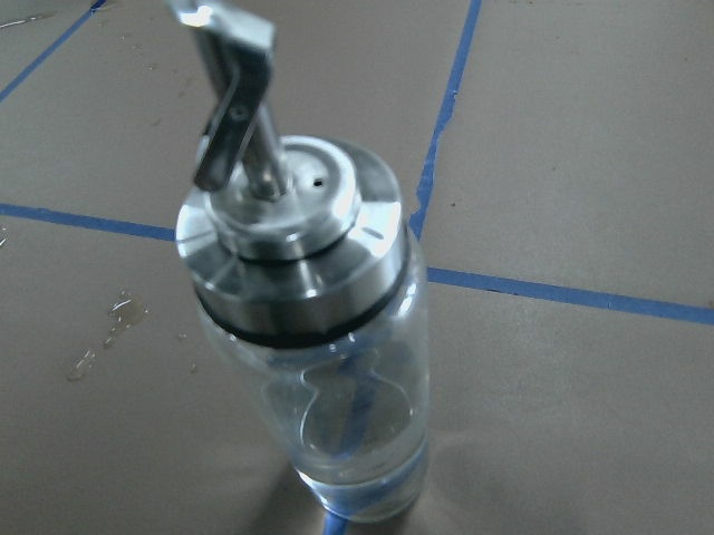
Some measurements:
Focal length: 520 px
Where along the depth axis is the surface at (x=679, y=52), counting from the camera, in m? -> 0.412
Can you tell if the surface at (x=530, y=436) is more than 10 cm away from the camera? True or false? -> true
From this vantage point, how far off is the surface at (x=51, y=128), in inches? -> 16.8
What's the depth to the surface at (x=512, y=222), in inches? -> 12.6
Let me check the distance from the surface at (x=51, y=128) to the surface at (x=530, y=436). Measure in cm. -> 42.9
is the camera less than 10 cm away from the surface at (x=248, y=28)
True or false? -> true
